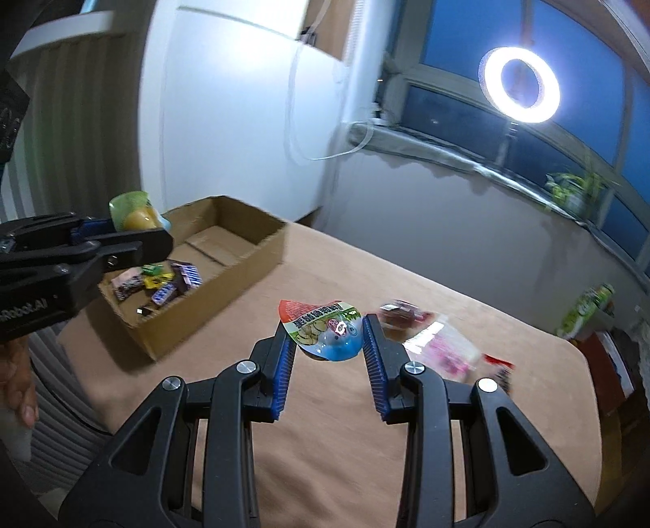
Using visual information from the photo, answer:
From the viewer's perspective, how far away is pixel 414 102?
3.974 ft

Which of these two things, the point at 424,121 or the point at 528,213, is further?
the point at 424,121

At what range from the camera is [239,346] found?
24.5 centimetres

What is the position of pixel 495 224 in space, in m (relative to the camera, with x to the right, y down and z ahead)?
(0.534, -0.102, 0.657)

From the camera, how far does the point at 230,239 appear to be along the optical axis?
39.6cm

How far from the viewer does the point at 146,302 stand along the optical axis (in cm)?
24.9

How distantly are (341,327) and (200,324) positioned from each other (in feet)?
0.696

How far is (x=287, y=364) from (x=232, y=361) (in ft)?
0.574

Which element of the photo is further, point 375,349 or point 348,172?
point 348,172

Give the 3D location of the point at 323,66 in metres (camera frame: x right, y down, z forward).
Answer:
(-0.006, -0.506, 0.526)

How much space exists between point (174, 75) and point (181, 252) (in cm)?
27.1

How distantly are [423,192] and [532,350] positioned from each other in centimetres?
56.7

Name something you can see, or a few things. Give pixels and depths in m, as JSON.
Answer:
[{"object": "red-and-blue-lidded jelly cup", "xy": [327, 332], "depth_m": 0.103}]

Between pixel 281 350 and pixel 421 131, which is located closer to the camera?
pixel 281 350

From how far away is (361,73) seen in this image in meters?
0.707

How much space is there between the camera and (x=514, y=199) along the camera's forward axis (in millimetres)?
596

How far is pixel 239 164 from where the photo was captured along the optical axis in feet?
1.484

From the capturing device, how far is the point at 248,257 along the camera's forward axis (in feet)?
0.925
